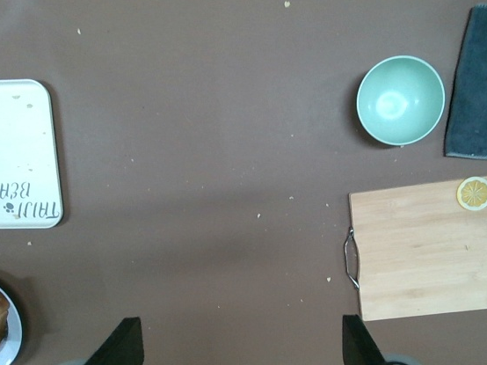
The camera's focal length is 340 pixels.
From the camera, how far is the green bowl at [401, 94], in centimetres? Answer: 56 centimetres
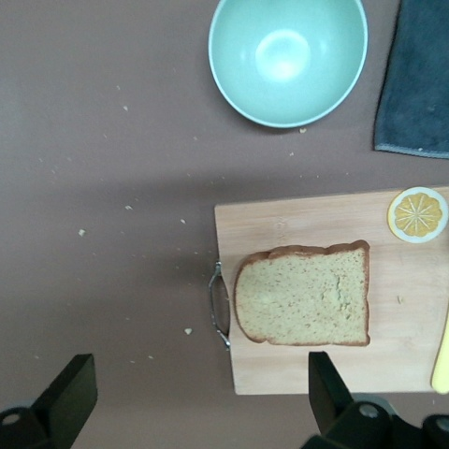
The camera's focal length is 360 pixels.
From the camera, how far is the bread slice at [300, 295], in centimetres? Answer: 40 centimetres
